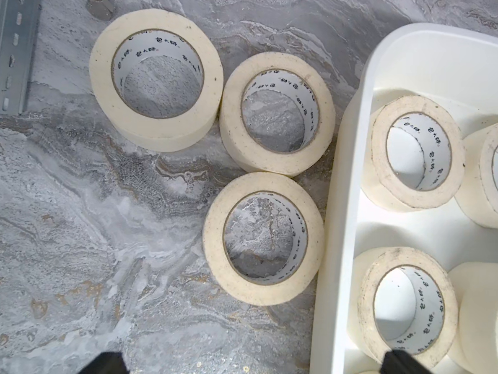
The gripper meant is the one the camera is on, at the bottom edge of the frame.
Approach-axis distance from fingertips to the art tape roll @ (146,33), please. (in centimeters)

23.7 cm

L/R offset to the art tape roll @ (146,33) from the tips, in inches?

left by 3.8 in

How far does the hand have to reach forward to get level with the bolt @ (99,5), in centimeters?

26.0 cm

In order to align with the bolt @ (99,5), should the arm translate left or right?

left

